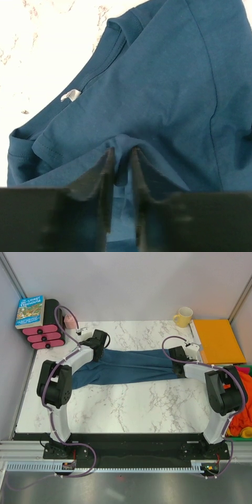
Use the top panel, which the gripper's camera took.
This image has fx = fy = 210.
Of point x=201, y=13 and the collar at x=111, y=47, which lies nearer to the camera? Of point x=201, y=13 and the collar at x=111, y=47, the lower depth value goes to point x=201, y=13.
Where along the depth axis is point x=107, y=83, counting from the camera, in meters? The estimated depth of point x=107, y=83 from the camera is 0.196 meters.
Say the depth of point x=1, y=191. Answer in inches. From where the picture was taken, point x=1, y=191 is about 1.3 inches away.
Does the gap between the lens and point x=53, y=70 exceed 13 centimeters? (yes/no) Yes.
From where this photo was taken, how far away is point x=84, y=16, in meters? Point x=84, y=16 appears at a camera distance of 0.223 meters.
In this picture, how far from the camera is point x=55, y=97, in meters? The estimated depth of point x=55, y=97 from the camera is 0.232 meters.
